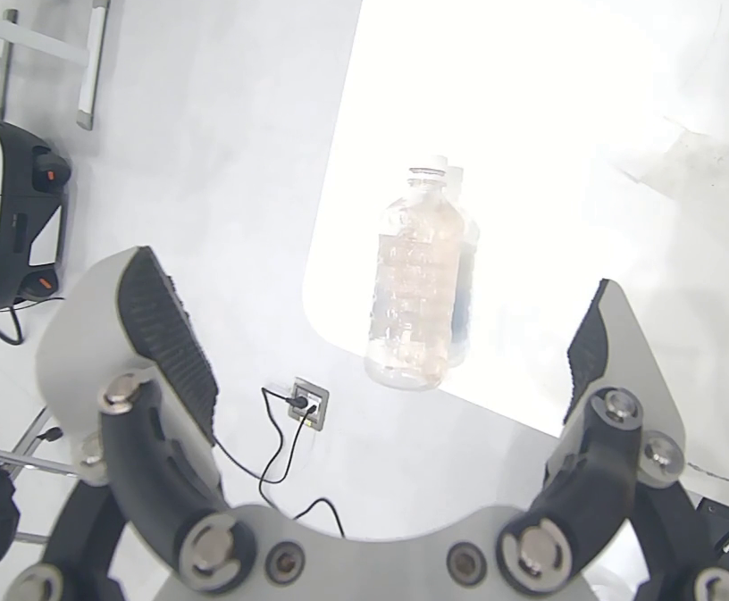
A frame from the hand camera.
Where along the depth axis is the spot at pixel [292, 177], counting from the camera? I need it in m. 1.15
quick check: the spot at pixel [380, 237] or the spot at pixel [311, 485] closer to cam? spot at pixel [380, 237]
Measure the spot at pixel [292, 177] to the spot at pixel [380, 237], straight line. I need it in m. 0.88
